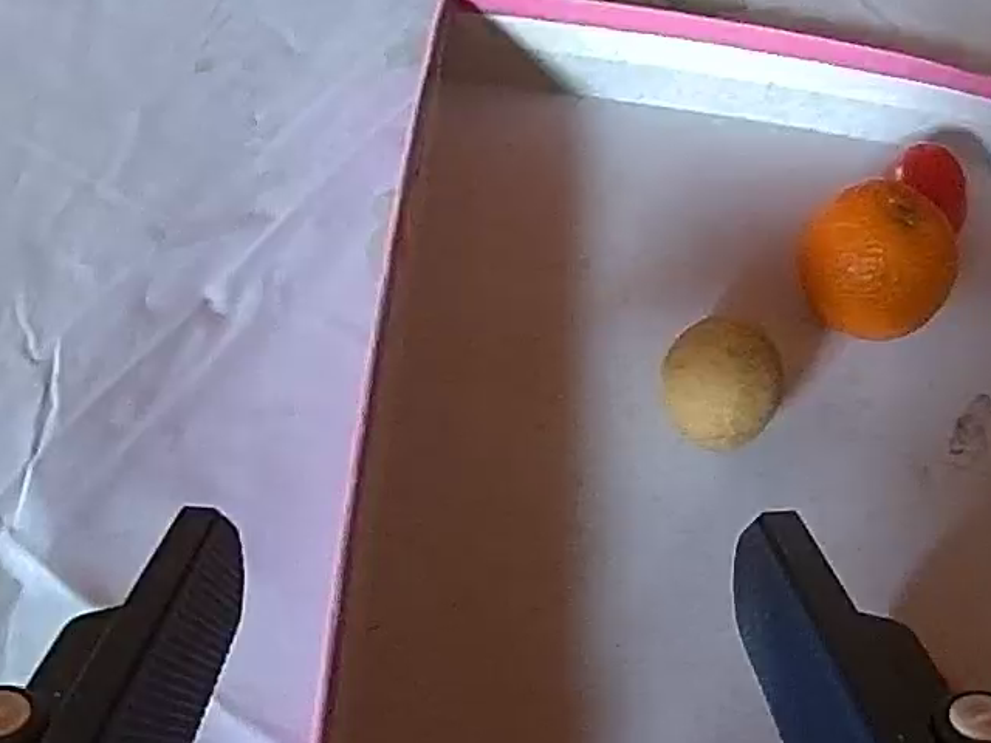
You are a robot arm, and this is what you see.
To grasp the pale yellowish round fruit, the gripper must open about 27 millimeters.
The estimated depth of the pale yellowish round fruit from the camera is 185 millimeters.
